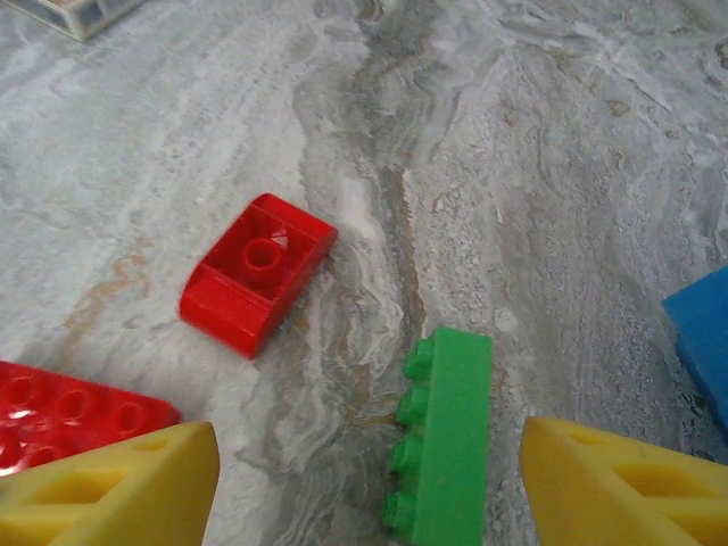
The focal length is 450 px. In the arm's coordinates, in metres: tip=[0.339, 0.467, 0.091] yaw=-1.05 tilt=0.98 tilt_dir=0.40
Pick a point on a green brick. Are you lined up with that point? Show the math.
Green brick: at (446, 456)
Spot straight below the gripper: (337, 476)
Gap right in the picture ≈ 0.028 m
Gap up in the picture ≈ 0.002 m
Picture right, in the arm's axes = (cos(yaw), sin(yaw)) = (cos(-1.05), sin(-1.05)) = (0.498, -0.867)
Picture up, in the arm's axes = (-sin(yaw), cos(yaw)) = (0.867, 0.498)
Move = gap right × picture right + gap up × picture up = 0.028 × (0.498, -0.867) + 0.002 × (0.867, 0.498) = (0.016, -0.023) m
New position = tip + move = (0.339, 0.467) + (0.016, -0.023) = (0.355, 0.444) m
Distance to move = √(0.016² + (-0.023)²) = 0.028 m
Lined up (within 0.02 m)? 0.028 ≥ 0.02, so no
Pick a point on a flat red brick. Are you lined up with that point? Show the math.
Flat red brick: at (68, 415)
Spot straight below the gripper: (337, 476)
Gap right in the picture ≈ -0.082 m
Gap up in the picture ≈ 0.015 m
Picture right, in the arm's axes = (cos(yaw), sin(yaw)) = (cos(-1.05), sin(-1.05)) = (0.498, -0.867)
Picture up, in the arm's axes = (-sin(yaw), cos(yaw)) = (0.867, 0.498)
Move = gap right × picture right + gap up × picture up = -0.082 × (0.498, -0.867) + 0.015 × (0.867, 0.498) = (-0.028, 0.079) m
New position = tip + move = (0.339, 0.467) + (-0.028, 0.079) = (0.311, 0.546) m
Distance to move = √((-0.028)² + 0.079²) = 0.084 m
Lined up (within 0.02 m)? 0.084 ≥ 0.02, so no
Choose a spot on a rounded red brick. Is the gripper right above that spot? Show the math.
Rounded red brick: at (258, 274)
Spot straight below the gripper: (337, 476)
Gap right in the picture ≈ -0.031 m
Gap up in the picture ≈ 0.064 m
Picture right, in the arm's axes = (cos(yaw), sin(yaw)) = (cos(-1.05), sin(-1.05)) = (0.498, -0.867)
Picture up, in the arm's axes = (-sin(yaw), cos(yaw)) = (0.867, 0.498)
Move = gap right × picture right + gap up × picture up = -0.031 × (0.498, -0.867) + 0.064 × (0.867, 0.498) = (0.040, 0.059) m
New position = tip + move = (0.339, 0.467) + (0.040, 0.059) = (0.379, 0.526) m
Distance to move = √(0.040² + 0.059²) = 0.071 m
Lined up (within 0.02 m)? 0.071 ≥ 0.02, so no
